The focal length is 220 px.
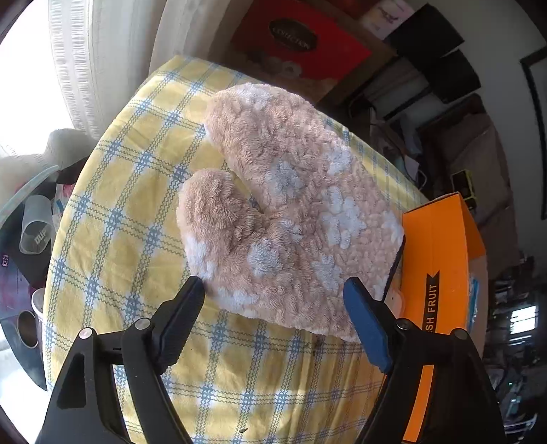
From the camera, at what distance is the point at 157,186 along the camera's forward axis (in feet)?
0.435

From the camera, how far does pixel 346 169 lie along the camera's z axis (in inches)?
7.07

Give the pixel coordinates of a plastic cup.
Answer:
[37,225]

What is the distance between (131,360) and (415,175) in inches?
36.74

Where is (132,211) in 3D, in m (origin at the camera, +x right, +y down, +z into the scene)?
(-0.091, -0.007, 0.120)

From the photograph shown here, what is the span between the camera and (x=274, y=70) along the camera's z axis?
447 mm

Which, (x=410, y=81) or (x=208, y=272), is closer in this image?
(x=208, y=272)

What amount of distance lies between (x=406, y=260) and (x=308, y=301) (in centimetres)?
17.2

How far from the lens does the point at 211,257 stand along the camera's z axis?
112 mm

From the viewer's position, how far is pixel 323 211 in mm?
170

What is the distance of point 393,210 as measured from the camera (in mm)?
267

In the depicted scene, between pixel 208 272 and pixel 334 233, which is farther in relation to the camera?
pixel 334 233

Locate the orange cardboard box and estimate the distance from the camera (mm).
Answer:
[438, 274], 181 mm

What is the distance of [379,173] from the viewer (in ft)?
0.888

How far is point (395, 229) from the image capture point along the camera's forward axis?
0.193 metres

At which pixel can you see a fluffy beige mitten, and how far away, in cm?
(286, 203), 14.7 cm

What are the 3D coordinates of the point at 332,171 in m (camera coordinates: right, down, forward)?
(0.049, -0.042, 0.176)

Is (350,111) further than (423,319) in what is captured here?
Yes

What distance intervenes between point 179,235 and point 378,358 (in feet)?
0.422

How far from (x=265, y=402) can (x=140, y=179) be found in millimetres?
185
